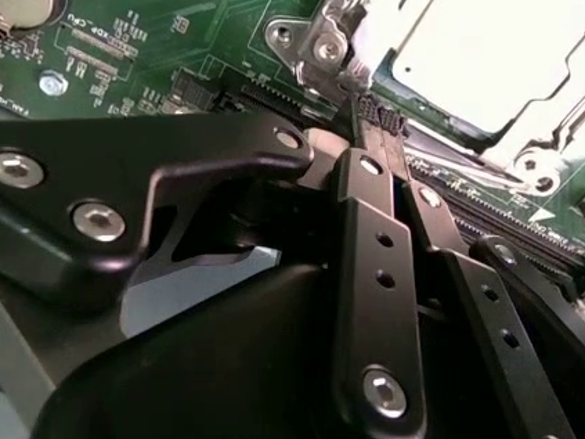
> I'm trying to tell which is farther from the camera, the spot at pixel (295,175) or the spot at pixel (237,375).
spot at pixel (295,175)
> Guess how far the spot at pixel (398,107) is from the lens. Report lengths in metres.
0.156
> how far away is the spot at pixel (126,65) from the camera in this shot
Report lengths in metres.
0.159
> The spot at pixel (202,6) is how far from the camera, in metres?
0.147
